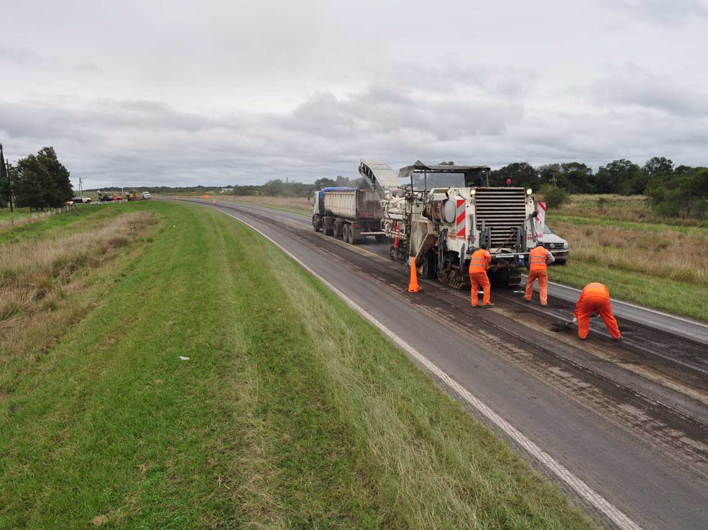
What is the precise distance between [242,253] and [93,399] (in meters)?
11.1

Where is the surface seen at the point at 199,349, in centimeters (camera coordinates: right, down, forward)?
(-230, 125, 693)

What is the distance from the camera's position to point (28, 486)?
13.0ft

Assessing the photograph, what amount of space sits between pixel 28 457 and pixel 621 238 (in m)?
22.6

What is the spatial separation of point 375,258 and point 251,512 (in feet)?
46.3

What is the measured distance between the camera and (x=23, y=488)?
3.94 m

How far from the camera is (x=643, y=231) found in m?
24.5

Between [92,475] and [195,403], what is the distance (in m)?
1.33

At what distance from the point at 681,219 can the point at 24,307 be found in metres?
36.1

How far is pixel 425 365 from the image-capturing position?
21.4 feet

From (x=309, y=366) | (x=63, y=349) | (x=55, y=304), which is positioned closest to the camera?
(x=309, y=366)

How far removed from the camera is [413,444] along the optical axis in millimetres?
4287

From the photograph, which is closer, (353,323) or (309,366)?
(309,366)

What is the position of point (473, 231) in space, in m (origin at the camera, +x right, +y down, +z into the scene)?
(2.86, -0.81, 11.10)

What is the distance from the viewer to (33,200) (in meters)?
47.1

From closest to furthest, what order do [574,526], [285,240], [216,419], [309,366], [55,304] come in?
[574,526]
[216,419]
[309,366]
[55,304]
[285,240]

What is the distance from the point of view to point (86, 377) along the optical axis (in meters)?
6.36

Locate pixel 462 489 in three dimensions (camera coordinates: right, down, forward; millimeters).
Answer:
(852, 1764, 3653)

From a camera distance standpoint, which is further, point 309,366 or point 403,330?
point 403,330

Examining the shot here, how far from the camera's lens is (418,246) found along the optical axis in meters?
13.5

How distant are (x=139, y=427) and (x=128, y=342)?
10.6 feet

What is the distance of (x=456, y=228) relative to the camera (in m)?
11.5

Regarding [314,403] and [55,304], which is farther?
[55,304]
